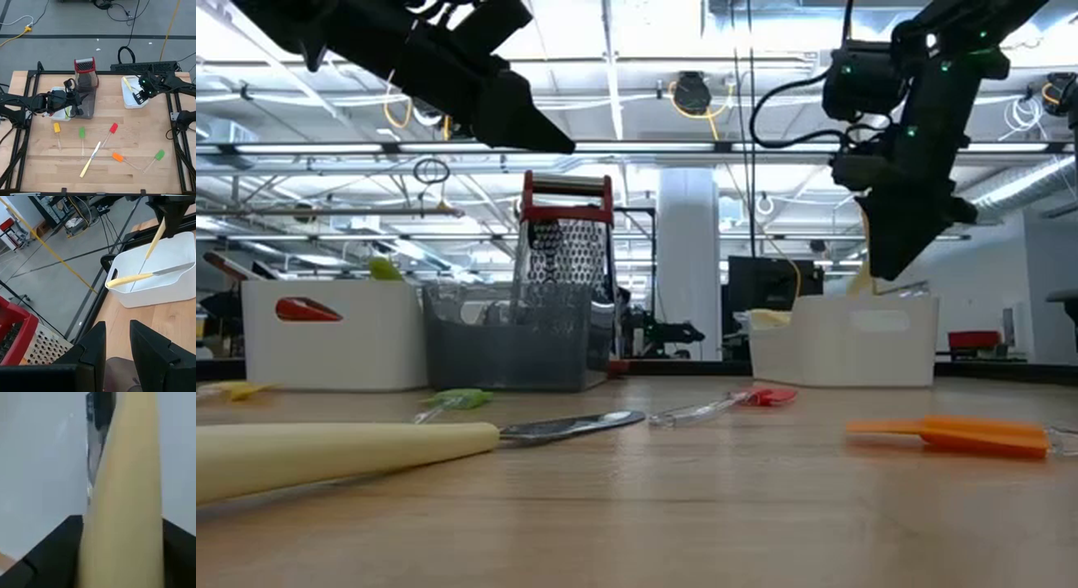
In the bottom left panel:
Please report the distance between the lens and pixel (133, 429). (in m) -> 0.084 m
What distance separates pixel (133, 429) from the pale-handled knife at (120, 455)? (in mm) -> 7 mm
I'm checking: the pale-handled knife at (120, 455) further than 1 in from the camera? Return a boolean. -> true
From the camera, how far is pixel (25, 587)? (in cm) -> 6.3 cm
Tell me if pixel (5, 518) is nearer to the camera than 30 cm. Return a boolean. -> true
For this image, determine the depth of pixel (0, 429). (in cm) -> 21.5 cm
